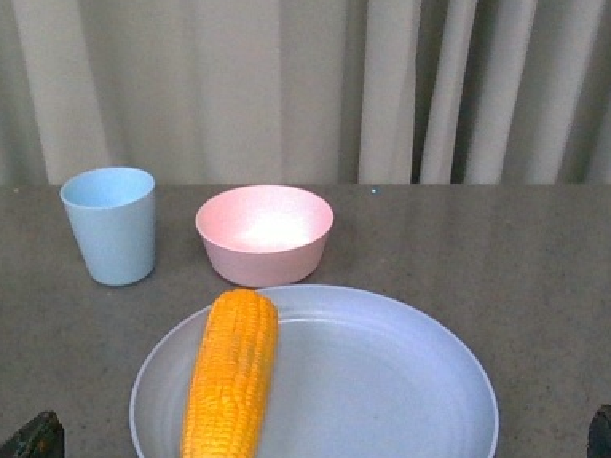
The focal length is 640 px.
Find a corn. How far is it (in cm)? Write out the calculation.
Position in the image: (230, 383)
Opposite edges: (190, 385), (265, 400)
Apparent size = √((265 - 190)² + (400 - 385)²) = 76 px
Actual size ≈ 4.6 cm
Distance from the camera = focal length · actual size / apparent size = 640 · 4.6 / 76 = 38.7 cm
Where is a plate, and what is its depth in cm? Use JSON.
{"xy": [378, 439], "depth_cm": 39.6}
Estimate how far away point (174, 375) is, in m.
0.424
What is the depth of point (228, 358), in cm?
39.8
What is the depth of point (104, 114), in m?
0.673
